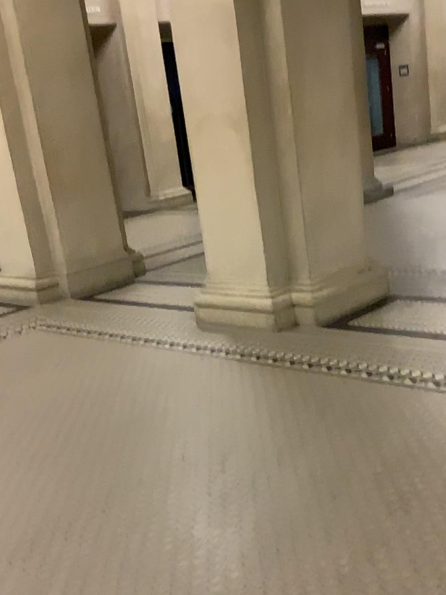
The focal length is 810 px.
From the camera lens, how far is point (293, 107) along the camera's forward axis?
494cm

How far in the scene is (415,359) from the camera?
411 cm

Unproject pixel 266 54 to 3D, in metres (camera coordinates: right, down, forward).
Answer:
(0.26, -1.43, 4.87)

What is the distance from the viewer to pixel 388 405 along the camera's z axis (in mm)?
3593

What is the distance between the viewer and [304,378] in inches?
162

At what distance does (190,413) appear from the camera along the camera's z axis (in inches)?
150

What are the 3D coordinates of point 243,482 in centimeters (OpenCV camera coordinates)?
(8, 70, 303)

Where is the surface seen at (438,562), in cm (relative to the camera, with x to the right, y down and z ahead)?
(63, 78, 232)

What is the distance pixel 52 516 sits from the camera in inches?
117

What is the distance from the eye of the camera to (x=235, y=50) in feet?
15.9

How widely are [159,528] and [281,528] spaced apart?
433 mm

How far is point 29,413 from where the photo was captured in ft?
13.5

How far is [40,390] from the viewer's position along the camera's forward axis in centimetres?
445
